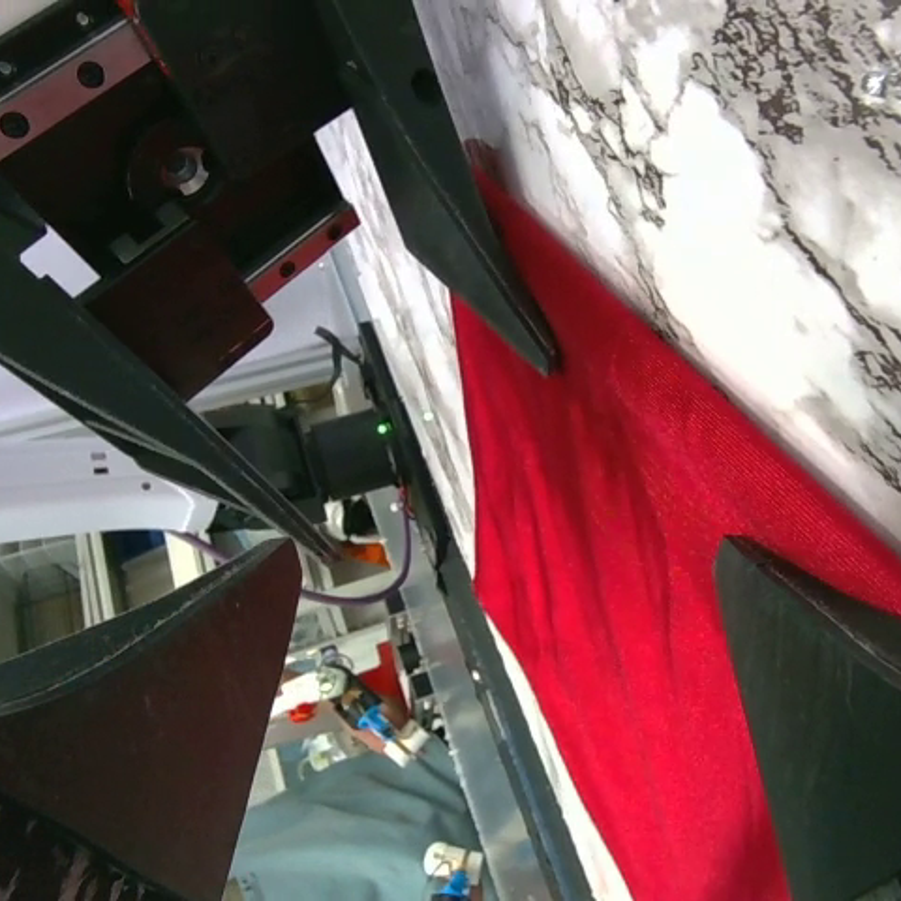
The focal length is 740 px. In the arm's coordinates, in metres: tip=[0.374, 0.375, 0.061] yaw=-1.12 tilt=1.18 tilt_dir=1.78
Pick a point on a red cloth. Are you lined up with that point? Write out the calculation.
Red cloth: at (616, 464)
Going straight down, the gripper lands at: (680, 497)
Error right in the image ≈ -0.029 m
Error up in the image ≈ -0.012 m (measured parallel to the ground, though from here the point appears above the landing spot)
Image right, in the arm's axes = (cos(yaw), sin(yaw)) = (cos(-1.12), sin(-1.12)) = (0.436, -0.900)
Image up, in the arm's axes = (-sin(yaw), cos(yaw)) = (0.900, 0.436)
Move = error right × image right + error up × image up = -0.029 × (0.436, -0.900) + (-0.012) × (0.900, 0.436) = (-0.023, 0.021) m
New position = tip + move = (0.374, 0.375) + (-0.023, 0.021) = (0.351, 0.396) m
Length of the move = √((-0.023)² + 0.021²) = 0.031 m
Lined up (within 0.02 m)? 0.031 ≥ 0.02, so no
